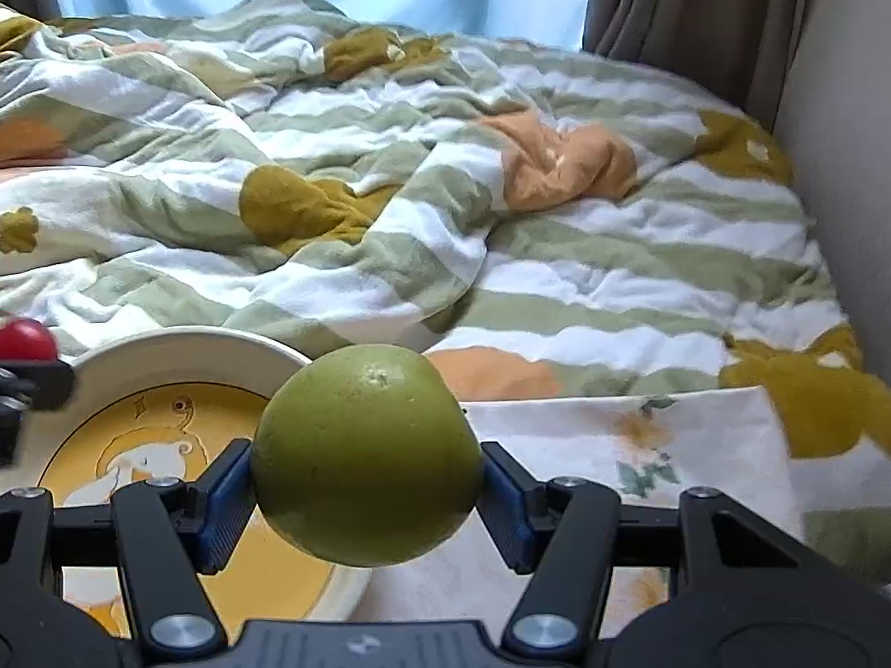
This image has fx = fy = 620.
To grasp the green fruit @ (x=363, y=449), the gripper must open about five centimetres.
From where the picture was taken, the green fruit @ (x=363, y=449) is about eleven centimetres away.
